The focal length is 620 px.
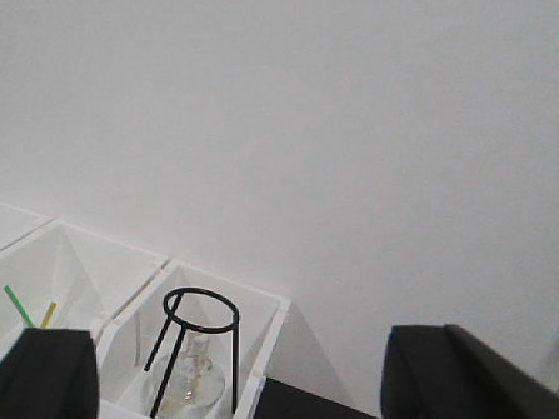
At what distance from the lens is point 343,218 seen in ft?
2.309

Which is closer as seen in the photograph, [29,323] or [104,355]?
[104,355]

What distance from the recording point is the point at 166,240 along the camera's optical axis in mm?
751

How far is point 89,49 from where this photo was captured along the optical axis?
0.698 meters

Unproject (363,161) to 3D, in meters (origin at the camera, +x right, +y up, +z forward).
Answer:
(0.091, 0.052, 0.682)

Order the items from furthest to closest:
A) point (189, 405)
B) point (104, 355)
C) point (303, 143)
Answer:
point (303, 143)
point (189, 405)
point (104, 355)

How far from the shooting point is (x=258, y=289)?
0.745 metres

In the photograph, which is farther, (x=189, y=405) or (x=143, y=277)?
(x=143, y=277)

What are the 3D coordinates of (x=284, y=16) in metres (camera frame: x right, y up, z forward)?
(0.005, 0.203, 0.652)

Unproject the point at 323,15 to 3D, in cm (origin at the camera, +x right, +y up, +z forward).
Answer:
(4.5, 20.1, 64.5)

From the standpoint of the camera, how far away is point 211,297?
0.668 m

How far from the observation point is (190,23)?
0.670 meters

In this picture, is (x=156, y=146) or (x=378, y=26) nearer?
(x=378, y=26)

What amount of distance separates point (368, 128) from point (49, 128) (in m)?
0.379

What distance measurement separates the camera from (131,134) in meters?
0.719

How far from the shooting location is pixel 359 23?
2.103 ft

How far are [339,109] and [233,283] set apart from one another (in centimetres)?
24.3

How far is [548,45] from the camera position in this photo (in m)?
0.619

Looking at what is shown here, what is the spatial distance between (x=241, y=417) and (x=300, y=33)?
15.30 inches

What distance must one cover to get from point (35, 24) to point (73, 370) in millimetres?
696

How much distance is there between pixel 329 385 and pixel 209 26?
0.449 m

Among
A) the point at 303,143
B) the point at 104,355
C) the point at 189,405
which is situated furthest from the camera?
the point at 303,143

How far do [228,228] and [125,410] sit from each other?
0.832 feet
